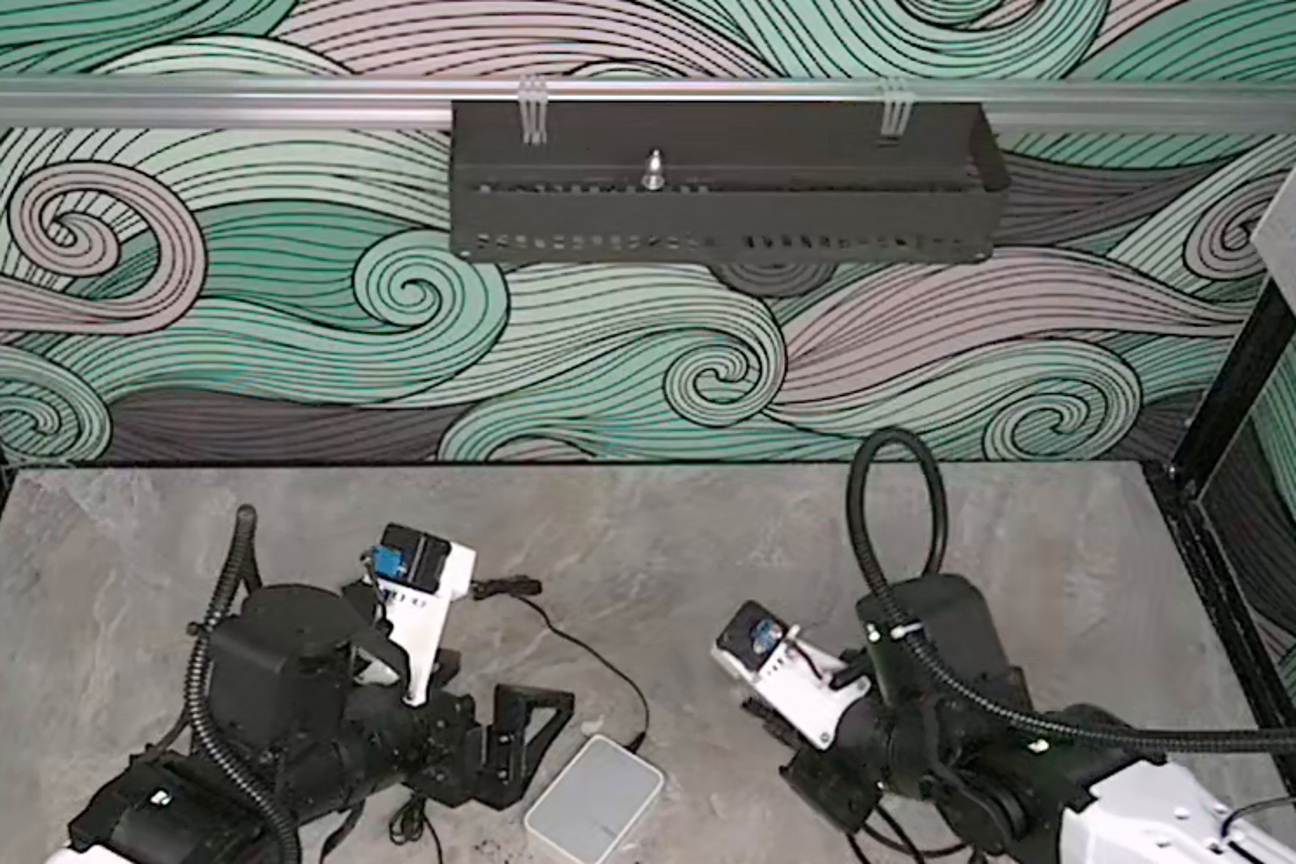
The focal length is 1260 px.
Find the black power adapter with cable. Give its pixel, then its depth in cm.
(407, 824), 98.5 cm
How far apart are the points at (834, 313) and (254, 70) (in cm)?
55.1
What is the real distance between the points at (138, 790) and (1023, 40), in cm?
84.7
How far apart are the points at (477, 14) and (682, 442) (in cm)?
48.8
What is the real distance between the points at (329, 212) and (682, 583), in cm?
45.5
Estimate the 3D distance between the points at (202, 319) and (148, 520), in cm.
19.9
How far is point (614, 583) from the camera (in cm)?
116.3
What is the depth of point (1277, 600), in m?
1.165
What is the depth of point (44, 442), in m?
1.271
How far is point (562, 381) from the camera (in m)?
1.221
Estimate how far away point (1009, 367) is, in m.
1.210
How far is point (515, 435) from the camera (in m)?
1.260
